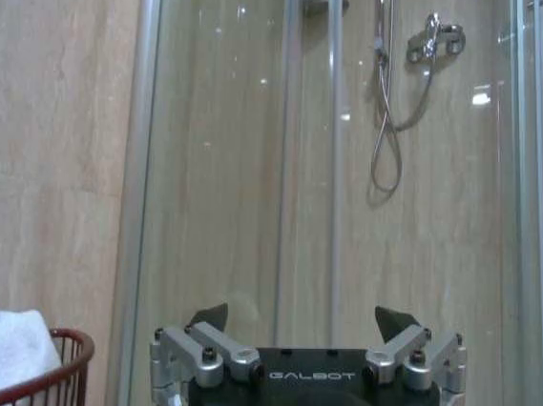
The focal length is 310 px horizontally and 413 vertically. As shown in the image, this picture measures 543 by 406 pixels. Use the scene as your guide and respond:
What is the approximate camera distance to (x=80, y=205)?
0.63 m

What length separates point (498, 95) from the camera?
1.06m

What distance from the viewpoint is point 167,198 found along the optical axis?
72.4cm

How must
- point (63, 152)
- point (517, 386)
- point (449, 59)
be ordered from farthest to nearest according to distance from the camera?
point (449, 59) > point (517, 386) > point (63, 152)

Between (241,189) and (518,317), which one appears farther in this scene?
(518,317)

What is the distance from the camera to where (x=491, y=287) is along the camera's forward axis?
101.5 centimetres

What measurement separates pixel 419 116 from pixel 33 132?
1206 millimetres

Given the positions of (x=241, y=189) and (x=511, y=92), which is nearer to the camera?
(x=241, y=189)

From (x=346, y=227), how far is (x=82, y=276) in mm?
981

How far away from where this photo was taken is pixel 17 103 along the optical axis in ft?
1.84

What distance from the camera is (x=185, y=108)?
27.93 inches

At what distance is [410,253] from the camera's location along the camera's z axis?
1162mm

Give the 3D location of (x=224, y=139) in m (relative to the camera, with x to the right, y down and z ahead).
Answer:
(-0.087, -0.089, 0.588)

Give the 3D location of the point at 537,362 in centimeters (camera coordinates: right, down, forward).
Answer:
(57.2, 25.8, 62.9)

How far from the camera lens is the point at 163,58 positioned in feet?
2.51

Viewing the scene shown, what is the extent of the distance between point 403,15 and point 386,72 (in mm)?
189

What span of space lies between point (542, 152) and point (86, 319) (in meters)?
1.01

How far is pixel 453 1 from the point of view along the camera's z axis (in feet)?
3.85

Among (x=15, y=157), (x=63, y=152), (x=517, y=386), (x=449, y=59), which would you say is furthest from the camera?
(x=449, y=59)

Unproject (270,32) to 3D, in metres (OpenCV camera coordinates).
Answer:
(-0.001, -0.249, 0.609)

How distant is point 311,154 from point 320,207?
7.3cm

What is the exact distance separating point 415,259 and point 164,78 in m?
0.97
